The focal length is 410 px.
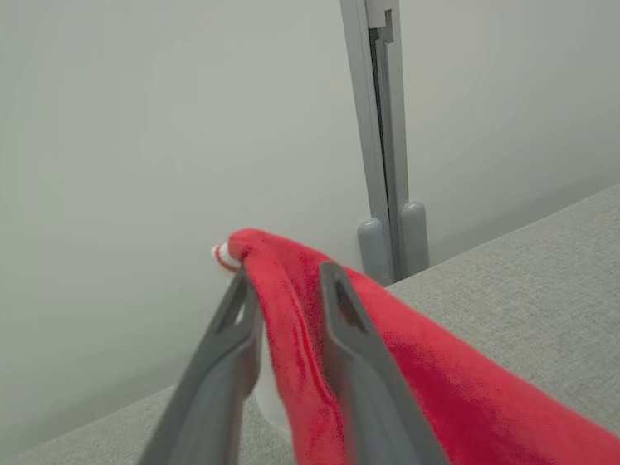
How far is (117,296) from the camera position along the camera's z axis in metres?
0.511

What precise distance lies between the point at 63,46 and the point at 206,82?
131 mm

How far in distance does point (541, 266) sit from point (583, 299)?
0.043 meters

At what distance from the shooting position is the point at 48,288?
47.8 cm

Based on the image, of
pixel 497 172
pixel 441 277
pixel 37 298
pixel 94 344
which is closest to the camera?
pixel 441 277

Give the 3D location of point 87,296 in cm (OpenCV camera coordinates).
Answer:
(-27.8, 8.1, 49.9)

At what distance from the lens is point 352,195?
545mm

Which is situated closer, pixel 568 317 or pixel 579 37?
pixel 568 317

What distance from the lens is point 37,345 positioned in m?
0.511

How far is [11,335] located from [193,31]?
0.430m

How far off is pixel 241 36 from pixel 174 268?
11.21 inches

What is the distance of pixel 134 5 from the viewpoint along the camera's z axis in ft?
1.213

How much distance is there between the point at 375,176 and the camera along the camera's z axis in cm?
54.3

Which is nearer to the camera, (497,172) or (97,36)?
(97,36)

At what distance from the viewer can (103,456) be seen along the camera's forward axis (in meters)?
0.248

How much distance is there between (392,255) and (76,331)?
452mm

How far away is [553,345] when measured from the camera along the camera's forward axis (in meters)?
0.239

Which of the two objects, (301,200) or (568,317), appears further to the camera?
(301,200)

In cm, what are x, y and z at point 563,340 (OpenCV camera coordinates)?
(15.2, 6.5, 24.1)

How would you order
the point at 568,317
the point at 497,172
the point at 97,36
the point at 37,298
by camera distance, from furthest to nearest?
the point at 497,172
the point at 37,298
the point at 97,36
the point at 568,317

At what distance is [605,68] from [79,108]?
0.661 m

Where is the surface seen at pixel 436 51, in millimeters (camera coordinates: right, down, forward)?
(148, -212, 482)

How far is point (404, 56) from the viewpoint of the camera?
1.566 feet
